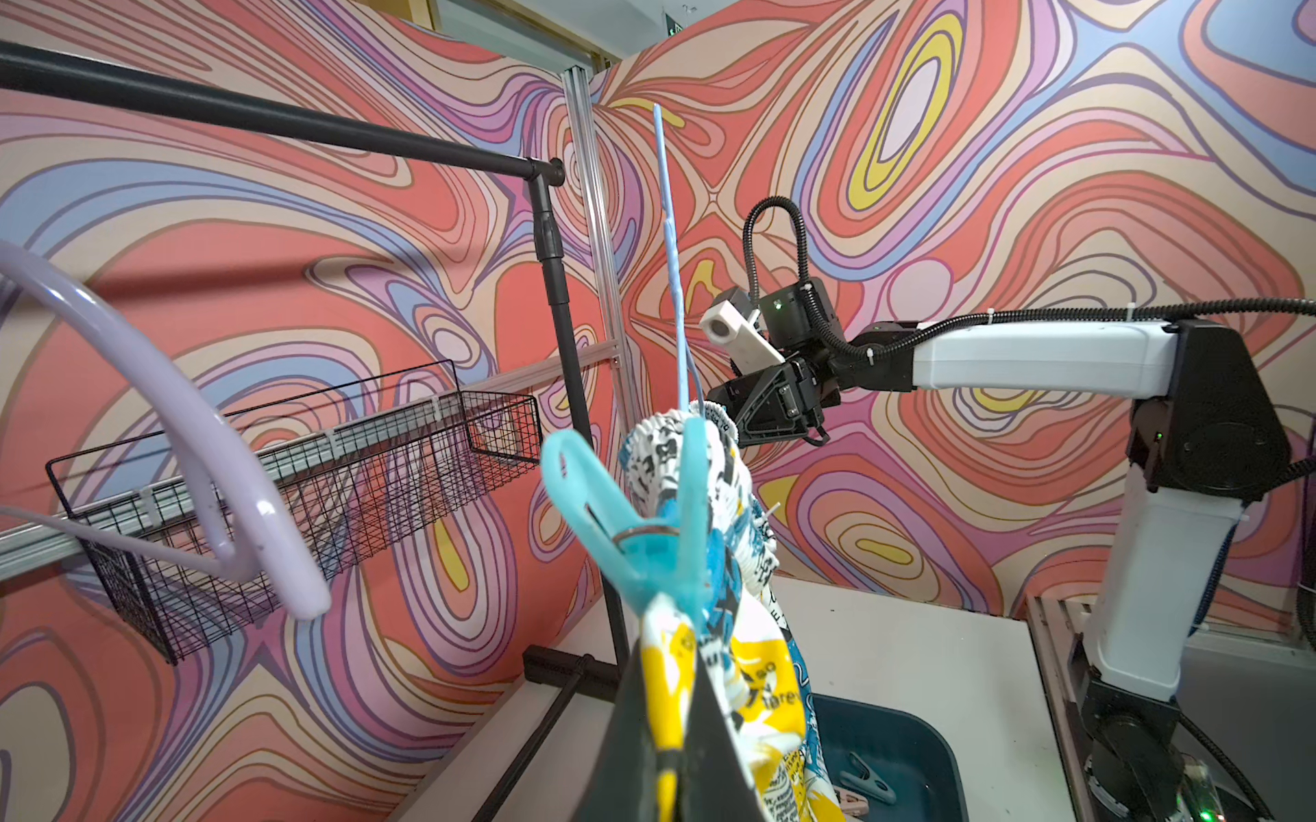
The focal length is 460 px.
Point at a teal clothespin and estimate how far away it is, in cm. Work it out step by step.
Pixel: (651, 555)
Edges: (567, 523), (708, 520)
Apparent size = sqrt((708 - 567)**2 + (523 - 520)**2) = 141 px
Real size ~ 2.9 cm
Distance = focal length * real size / apparent size = 460 * 2.9 / 141 = 9.5 cm
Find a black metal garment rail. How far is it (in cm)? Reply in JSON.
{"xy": [596, 675], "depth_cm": 69.1}
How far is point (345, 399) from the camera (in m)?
0.572
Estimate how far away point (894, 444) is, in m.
0.780
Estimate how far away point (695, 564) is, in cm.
8.9
